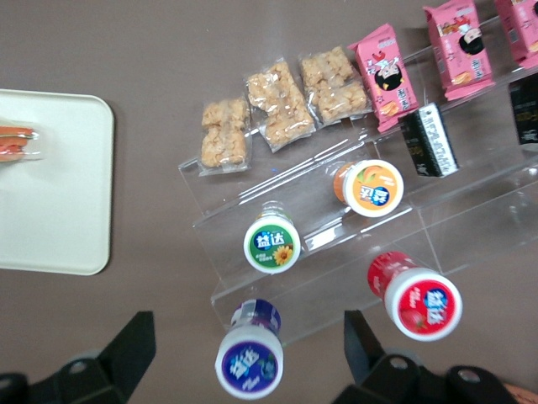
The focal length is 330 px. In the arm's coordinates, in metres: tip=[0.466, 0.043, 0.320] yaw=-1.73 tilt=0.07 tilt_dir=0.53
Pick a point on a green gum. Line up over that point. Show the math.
Green gum: pixel (271, 244)
Going straight down, the gripper lands at: (271, 246)
Gap right in the image ≈ 0.000 m
Gap up in the image ≈ 0.001 m
Image right, in the arm's axes = (cos(yaw), sin(yaw)) = (cos(-1.73), sin(-1.73)) = (-0.159, -0.987)
Image up, in the arm's axes = (-sin(yaw), cos(yaw)) = (0.987, -0.159)
Move = gap right × image right + gap up × image up = 0.000 × (-0.159, -0.987) + 0.001 × (0.987, -0.159) = (0.001, 0.000) m
Target = tip + move = (0.466, 0.043) + (0.001, 0.000) = (0.467, 0.043) m
Distance to move = √(0.001² + 0.000²) = 0.001 m
Lined up already (within 0.02 m)? 0.001 < 0.02, so yes
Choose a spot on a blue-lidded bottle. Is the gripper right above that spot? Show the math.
Blue-lidded bottle: pixel (250, 361)
Going straight down, the gripper lands at: (271, 246)
Gap right in the image ≈ -0.014 m
Gap up in the image ≈ -0.079 m
Image right, in the arm's axes = (cos(yaw), sin(yaw)) = (cos(-1.73), sin(-1.73)) = (-0.159, -0.987)
Image up, in the arm's axes = (-sin(yaw), cos(yaw)) = (0.987, -0.159)
Move = gap right × image right + gap up × image up = -0.014 × (-0.159, -0.987) + (-0.079) × (0.987, -0.159) = (-0.076, 0.026) m
Target = tip + move = (0.466, 0.043) + (-0.076, 0.026) = (0.390, 0.069) m
Distance to move = √((-0.076)² + 0.026²) = 0.080 m
Lined up (within 0.02 m)? 0.080 ≥ 0.02, so no
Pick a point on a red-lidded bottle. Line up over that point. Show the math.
Red-lidded bottle: pixel (420, 301)
Going straight down, the gripper lands at: (271, 246)
Gap right in the image ≈ 0.119 m
Gap up in the image ≈ -0.033 m
Image right, in the arm's axes = (cos(yaw), sin(yaw)) = (cos(-1.73), sin(-1.73)) = (-0.159, -0.987)
Image up, in the arm's axes = (-sin(yaw), cos(yaw)) = (0.987, -0.159)
Move = gap right × image right + gap up × image up = 0.119 × (-0.159, -0.987) + (-0.033) × (0.987, -0.159) = (-0.051, -0.112) m
Target = tip + move = (0.466, 0.043) + (-0.051, -0.112) = (0.415, -0.069) m
Distance to move = √((-0.051)² + (-0.112)²) = 0.123 m
Lined up already (within 0.02 m)? 0.123 ≥ 0.02, so no
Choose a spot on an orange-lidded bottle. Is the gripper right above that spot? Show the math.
Orange-lidded bottle: pixel (371, 188)
Going straight down, the gripper lands at: (271, 246)
Gap right in the image ≈ 0.096 m
Gap up in the image ≈ 0.054 m
Image right, in the arm's axes = (cos(yaw), sin(yaw)) = (cos(-1.73), sin(-1.73)) = (-0.159, -0.987)
Image up, in the arm's axes = (-sin(yaw), cos(yaw)) = (0.987, -0.159)
Move = gap right × image right + gap up × image up = 0.096 × (-0.159, -0.987) + 0.054 × (0.987, -0.159) = (0.038, -0.103) m
Target = tip + move = (0.466, 0.043) + (0.038, -0.103) = (0.504, -0.060) m
Distance to move = √(0.038² + (-0.103)²) = 0.110 m
Lined up (within 0.02 m)? 0.110 ≥ 0.02, so no
